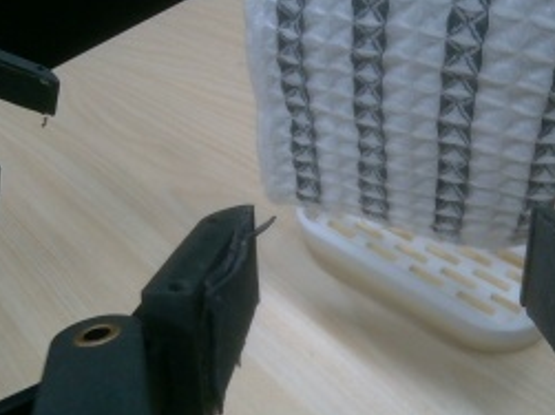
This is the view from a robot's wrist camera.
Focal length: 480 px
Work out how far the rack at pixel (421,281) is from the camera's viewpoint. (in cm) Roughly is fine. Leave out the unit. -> 25
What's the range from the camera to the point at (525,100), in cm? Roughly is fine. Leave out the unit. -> 16
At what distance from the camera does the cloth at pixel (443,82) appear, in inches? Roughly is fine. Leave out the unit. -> 7
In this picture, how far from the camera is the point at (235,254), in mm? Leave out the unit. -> 84
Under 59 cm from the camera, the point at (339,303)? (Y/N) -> Y
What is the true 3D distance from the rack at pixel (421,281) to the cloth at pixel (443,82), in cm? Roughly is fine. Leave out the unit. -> 12
